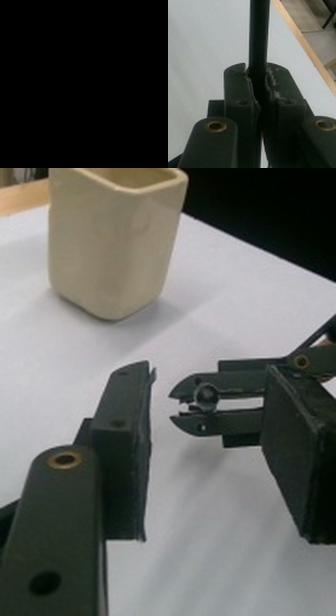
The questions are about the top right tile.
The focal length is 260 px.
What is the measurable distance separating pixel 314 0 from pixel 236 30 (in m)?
3.692

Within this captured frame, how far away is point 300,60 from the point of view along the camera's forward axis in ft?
1.286

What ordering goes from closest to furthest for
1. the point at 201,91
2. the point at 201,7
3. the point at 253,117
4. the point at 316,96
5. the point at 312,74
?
the point at 253,117 < the point at 201,91 < the point at 201,7 < the point at 316,96 < the point at 312,74

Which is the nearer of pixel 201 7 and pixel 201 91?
pixel 201 91

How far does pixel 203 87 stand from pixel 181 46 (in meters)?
0.042

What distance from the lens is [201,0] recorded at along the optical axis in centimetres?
28.6

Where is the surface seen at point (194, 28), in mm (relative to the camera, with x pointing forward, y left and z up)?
(253, 56, 54)

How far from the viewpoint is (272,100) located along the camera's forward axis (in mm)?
86

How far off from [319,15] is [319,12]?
63 mm

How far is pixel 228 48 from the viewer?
0.909ft

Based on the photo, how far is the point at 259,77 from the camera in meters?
0.100

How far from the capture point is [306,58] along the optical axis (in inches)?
16.31

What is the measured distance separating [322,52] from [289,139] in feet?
9.250

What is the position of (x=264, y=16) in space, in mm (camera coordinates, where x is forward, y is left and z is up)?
(91, -4, 23)

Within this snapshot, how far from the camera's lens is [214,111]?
0.295 feet

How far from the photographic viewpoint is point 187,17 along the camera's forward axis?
0.835 feet

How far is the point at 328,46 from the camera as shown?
305.0 cm

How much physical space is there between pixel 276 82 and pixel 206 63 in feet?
0.502

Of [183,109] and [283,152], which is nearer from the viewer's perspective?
[283,152]

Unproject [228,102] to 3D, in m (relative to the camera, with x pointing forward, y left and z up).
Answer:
(0.083, 0.007, -0.006)

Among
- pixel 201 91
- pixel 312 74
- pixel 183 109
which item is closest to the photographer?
pixel 183 109

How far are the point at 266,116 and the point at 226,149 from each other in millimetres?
31
